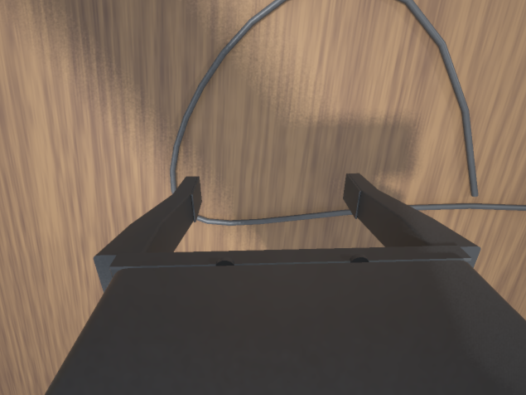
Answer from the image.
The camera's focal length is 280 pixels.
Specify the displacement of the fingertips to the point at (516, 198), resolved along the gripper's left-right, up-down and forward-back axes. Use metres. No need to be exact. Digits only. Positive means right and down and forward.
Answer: (0.18, 0.04, 0.05)
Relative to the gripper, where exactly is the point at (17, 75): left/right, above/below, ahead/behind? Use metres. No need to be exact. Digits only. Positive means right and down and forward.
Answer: (-0.16, -0.04, 0.08)
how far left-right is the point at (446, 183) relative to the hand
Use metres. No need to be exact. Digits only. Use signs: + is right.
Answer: 0.13
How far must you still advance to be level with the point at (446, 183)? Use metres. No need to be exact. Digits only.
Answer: 0.06
